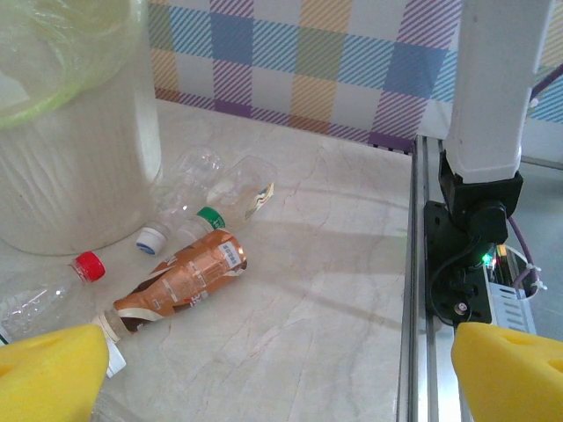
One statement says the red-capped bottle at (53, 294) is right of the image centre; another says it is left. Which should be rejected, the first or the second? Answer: The first.
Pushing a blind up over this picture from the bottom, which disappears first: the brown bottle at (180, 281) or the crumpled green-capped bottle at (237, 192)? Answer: The brown bottle.
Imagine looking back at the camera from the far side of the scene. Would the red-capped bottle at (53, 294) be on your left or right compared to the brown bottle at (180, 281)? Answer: Right.
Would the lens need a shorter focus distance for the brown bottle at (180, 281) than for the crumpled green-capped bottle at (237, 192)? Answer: Yes.
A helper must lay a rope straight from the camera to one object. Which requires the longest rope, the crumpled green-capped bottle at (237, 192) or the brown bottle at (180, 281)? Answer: The crumpled green-capped bottle.
